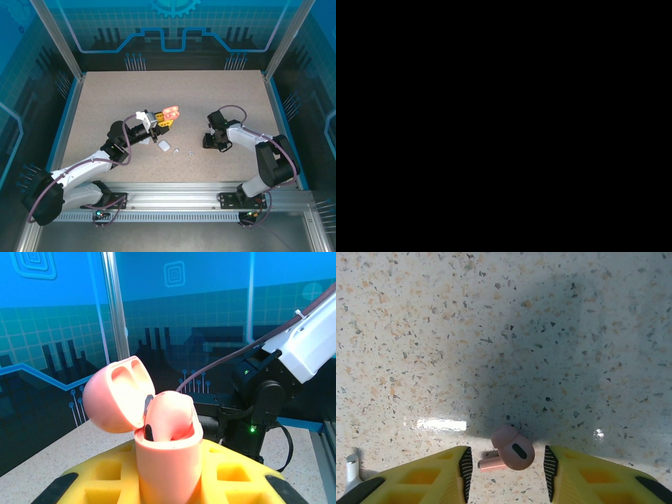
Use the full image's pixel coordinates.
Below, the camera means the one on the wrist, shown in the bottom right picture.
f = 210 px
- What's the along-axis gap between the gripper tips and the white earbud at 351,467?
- 1.8cm.
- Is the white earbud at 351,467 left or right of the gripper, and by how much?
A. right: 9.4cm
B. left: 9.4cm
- B
